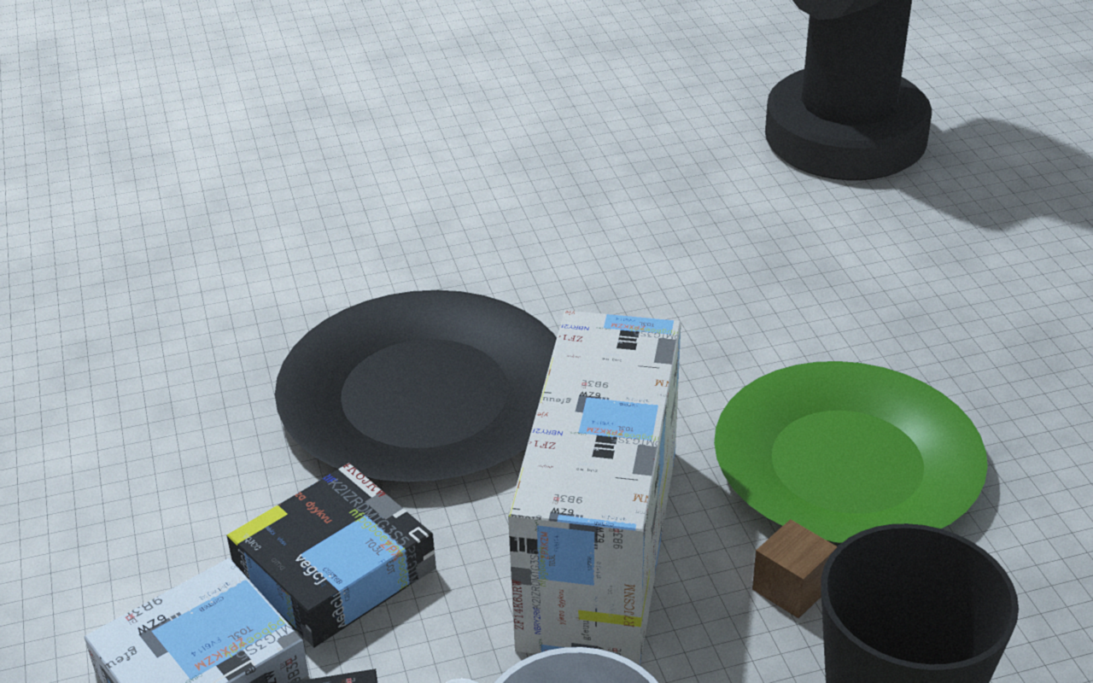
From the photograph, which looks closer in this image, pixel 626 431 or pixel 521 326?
pixel 626 431

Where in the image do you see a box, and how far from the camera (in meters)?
(595, 486), 0.782 meters

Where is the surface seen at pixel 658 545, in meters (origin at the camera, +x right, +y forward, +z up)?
(0.063, 0.878, -0.115)

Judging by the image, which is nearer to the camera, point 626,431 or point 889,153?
point 626,431

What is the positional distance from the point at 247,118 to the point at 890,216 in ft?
1.71

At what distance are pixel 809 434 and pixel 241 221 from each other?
0.46 meters

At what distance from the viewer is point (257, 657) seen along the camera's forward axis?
2.607ft

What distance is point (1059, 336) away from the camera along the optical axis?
1.03 m

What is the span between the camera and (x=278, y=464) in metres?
0.95

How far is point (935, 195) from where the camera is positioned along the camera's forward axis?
116.4 cm

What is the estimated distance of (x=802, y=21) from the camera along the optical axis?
54.41 inches

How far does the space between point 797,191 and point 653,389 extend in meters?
0.38

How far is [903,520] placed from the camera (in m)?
0.89

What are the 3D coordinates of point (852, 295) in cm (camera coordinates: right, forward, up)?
(21.0, 106.9, 3.1)

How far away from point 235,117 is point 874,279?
21.12 inches

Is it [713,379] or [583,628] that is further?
[713,379]

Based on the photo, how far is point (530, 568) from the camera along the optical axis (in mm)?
788

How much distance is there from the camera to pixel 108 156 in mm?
1229
